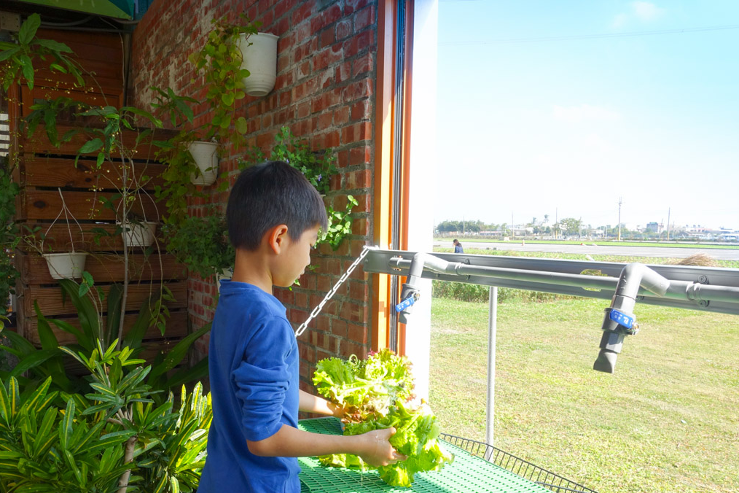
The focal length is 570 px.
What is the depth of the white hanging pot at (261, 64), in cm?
255.7
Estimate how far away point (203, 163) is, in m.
3.264
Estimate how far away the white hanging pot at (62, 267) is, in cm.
338.7
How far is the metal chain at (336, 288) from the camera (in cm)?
193.7
